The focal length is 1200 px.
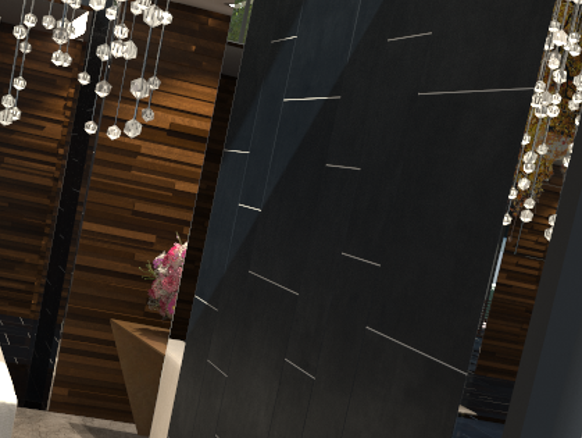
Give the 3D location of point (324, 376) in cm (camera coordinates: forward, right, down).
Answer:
(308, 9, 41)

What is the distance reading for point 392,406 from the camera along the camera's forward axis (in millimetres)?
2642

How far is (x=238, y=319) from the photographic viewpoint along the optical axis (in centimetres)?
395

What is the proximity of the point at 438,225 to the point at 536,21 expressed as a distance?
1.56ft

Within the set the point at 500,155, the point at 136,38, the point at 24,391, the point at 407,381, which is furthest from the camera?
the point at 24,391

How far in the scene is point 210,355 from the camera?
4.19 metres

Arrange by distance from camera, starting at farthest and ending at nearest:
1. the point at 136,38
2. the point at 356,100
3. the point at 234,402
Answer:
the point at 136,38 > the point at 234,402 > the point at 356,100

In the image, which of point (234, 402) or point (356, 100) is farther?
point (234, 402)

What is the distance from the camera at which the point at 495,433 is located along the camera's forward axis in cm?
218

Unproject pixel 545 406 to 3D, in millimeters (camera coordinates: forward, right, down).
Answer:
(1992, 425, 315)

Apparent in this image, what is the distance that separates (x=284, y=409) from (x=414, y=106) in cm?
96

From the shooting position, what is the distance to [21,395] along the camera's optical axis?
8.31 metres

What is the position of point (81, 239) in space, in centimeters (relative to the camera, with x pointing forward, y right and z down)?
(792, -138, 15)

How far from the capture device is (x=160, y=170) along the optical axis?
8.01m

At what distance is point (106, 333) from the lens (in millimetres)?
8001

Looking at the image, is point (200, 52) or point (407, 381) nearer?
point (407, 381)

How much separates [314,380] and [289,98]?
1078mm

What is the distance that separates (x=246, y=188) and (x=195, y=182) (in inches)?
157

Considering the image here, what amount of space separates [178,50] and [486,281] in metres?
5.90

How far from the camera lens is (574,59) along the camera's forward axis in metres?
2.21

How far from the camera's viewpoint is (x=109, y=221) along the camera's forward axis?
7964 mm

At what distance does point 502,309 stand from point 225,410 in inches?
70.4

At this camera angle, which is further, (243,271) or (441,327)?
(243,271)
